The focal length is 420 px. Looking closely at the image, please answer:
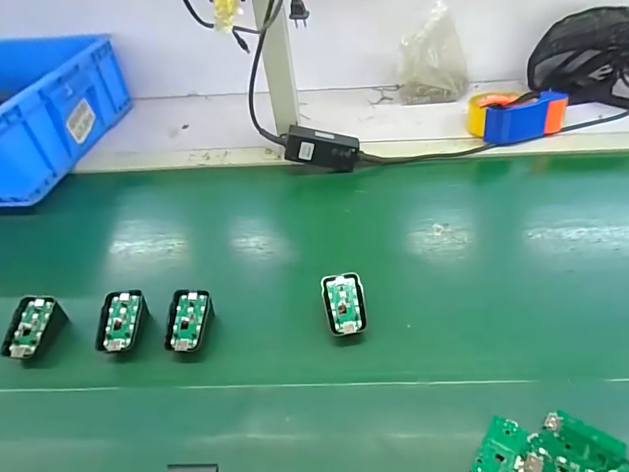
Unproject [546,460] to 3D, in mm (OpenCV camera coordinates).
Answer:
(193, 186, 332)

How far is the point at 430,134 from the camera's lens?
0.738 m

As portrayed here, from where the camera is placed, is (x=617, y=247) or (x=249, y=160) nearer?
(x=617, y=247)

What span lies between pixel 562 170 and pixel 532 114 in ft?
0.432

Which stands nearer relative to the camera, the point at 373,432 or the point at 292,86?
the point at 373,432

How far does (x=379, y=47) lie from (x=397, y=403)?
919 mm

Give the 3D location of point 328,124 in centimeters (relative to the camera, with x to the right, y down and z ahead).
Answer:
(3.0, -21.9, 82.3)

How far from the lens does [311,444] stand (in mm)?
403

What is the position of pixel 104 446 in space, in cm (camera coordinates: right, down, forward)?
(-34.3, 34.7, 71.8)

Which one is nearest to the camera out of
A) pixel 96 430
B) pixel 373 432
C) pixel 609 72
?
pixel 373 432

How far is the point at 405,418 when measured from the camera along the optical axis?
0.397 metres

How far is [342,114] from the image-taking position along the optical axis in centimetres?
84.0

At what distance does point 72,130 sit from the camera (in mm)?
788

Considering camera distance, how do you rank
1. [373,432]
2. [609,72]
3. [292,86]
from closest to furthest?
[373,432] < [292,86] < [609,72]

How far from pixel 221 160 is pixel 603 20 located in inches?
29.54

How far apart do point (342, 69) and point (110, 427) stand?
922 millimetres

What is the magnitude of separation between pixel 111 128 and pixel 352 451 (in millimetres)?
786

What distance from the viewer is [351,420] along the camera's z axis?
0.401 meters

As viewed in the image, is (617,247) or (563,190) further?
(563,190)

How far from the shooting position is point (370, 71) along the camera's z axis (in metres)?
1.076

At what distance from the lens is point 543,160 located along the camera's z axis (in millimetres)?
728

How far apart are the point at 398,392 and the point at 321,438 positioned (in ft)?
0.284

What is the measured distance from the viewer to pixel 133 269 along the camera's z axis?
0.595 meters
